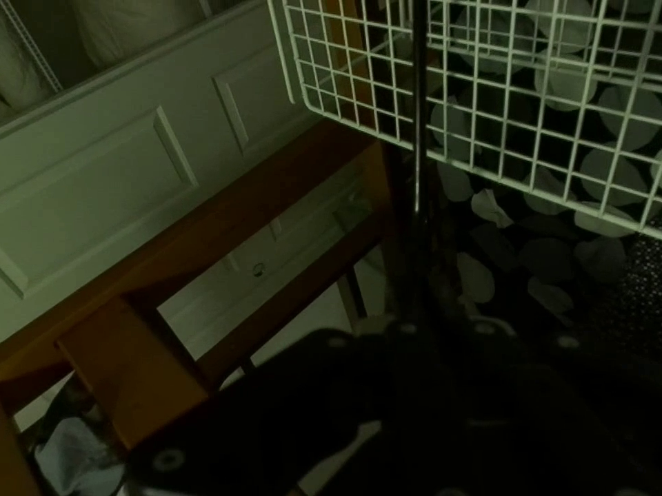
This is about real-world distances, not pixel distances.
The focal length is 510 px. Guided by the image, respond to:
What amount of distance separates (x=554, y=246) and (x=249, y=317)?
0.566 meters

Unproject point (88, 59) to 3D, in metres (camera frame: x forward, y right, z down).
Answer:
(1.445, -0.698, -0.543)

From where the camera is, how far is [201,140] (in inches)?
58.10

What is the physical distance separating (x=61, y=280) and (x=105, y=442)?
1.035 meters

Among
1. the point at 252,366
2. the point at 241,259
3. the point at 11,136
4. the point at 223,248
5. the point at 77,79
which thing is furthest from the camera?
the point at 241,259

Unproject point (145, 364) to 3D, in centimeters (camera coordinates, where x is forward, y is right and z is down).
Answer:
(55.0, -20.4, 12.8)

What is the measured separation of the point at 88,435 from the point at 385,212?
25.76 inches

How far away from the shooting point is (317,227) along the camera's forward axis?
1912 mm

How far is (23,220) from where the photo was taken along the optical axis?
1262 mm

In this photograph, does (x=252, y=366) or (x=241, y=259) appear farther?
(x=241, y=259)

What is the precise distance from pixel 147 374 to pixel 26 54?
1210 millimetres

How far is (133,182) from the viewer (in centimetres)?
140.2

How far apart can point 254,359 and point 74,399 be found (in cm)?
55.0

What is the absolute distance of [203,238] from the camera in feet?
2.284

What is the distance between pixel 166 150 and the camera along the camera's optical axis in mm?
1425

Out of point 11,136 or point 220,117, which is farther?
point 220,117

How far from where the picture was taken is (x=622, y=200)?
745mm

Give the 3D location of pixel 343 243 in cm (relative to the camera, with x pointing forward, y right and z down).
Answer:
(106.4, 2.6, -0.9)

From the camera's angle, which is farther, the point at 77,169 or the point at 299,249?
the point at 299,249

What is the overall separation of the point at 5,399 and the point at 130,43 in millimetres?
1067

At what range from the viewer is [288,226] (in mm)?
1825

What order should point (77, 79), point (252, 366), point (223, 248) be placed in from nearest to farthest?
point (223, 248)
point (252, 366)
point (77, 79)

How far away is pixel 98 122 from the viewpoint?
4.227 ft
